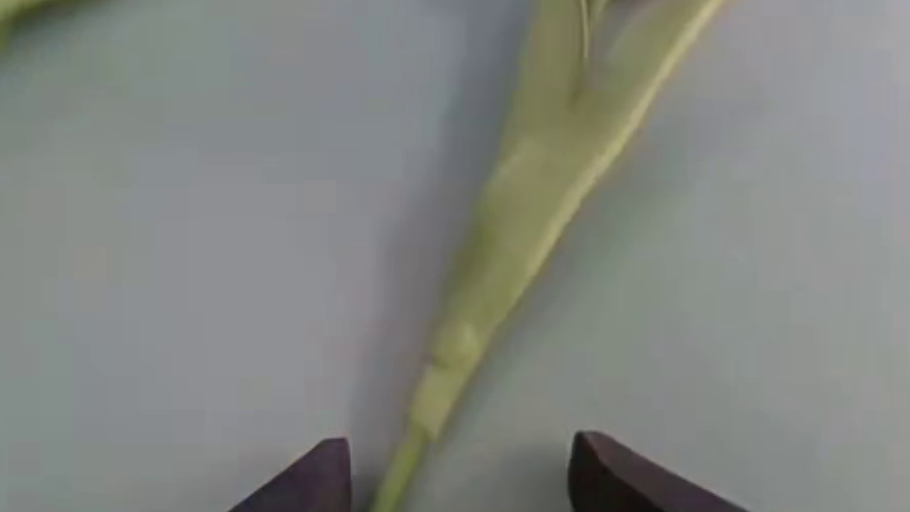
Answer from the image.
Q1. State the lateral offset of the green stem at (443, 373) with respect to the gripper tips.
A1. 6 mm left

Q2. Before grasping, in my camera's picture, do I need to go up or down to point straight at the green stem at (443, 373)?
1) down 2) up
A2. 2) up

